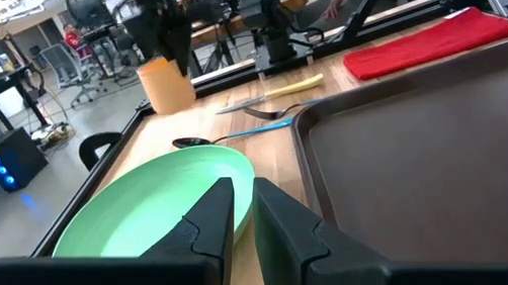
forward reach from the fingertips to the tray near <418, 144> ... 24.1 centimetres
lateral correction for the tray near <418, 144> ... right
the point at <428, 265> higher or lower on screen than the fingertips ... lower
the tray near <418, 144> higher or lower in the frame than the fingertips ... higher
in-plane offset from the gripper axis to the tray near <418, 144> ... 21.3 centimetres right and 7.4 centimetres down
